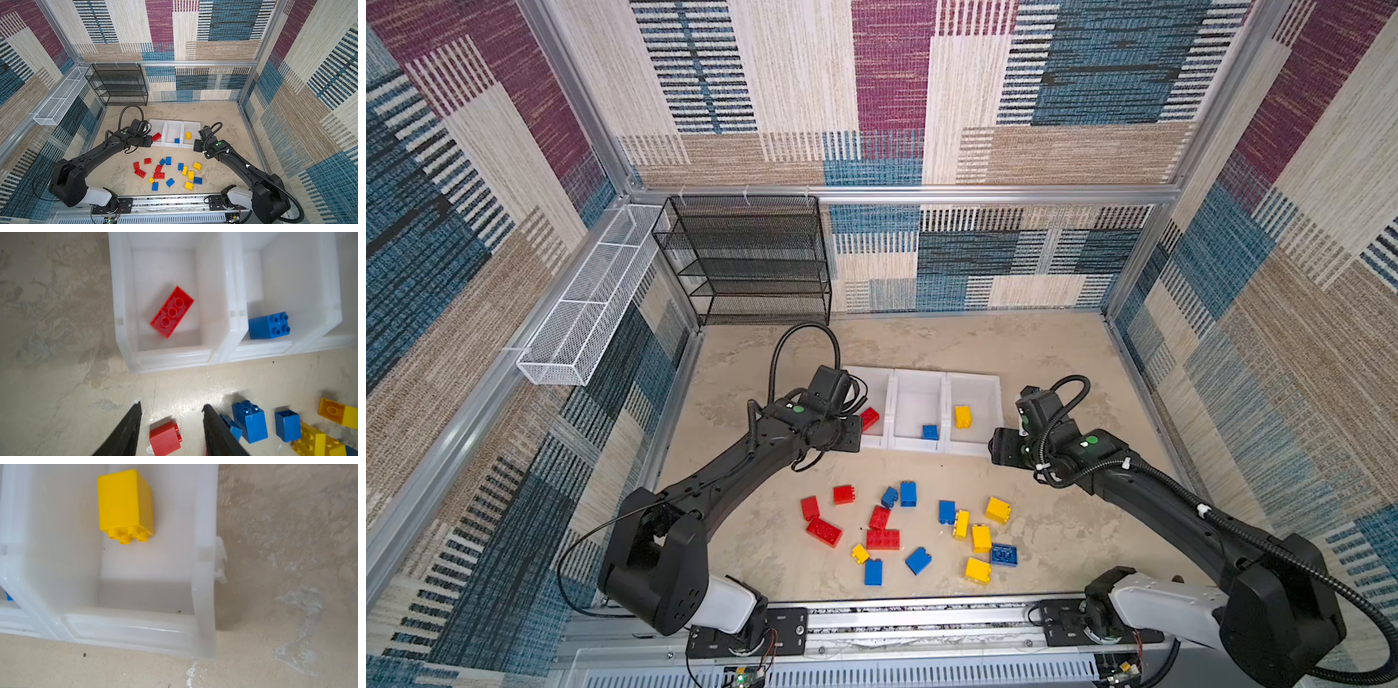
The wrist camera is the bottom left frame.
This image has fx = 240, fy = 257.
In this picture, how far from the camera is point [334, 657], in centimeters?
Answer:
16.2 centimeters
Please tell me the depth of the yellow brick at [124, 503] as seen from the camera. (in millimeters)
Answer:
180 millimeters
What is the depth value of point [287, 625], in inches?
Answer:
6.8 inches
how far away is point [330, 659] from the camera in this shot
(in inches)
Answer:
6.4 inches
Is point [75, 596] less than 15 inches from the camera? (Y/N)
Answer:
Y
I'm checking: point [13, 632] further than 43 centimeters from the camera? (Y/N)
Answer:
N
